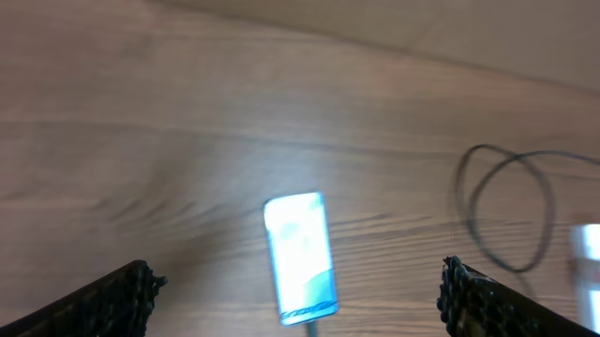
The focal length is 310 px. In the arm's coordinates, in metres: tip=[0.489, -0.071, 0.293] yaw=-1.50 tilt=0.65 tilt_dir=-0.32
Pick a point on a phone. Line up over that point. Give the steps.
Phone: at (294, 212)
Going straight down, the gripper lands at: (233, 227)
Error right in the picture ≈ 0.076 m
Error up in the picture ≈ 0.020 m
Picture right, in the arm's axes = (cos(yaw), sin(yaw)) = (cos(-1.50), sin(-1.50)) = (0.071, -0.997)
Picture up, in the arm's axes = (-sin(yaw), cos(yaw)) = (0.997, 0.071)
Move = error right × picture right + error up × picture up = 0.076 × (0.071, -0.997) + 0.020 × (0.997, 0.071) = (0.025, -0.074) m
Goal = tip + move = (0.489, -0.071) + (0.025, -0.074) = (0.514, -0.145) m
Distance to move = √(0.025² + (-0.074)²) = 0.078 m
Already lined up (within 0.02 m)? 0.078 ≥ 0.02, so no
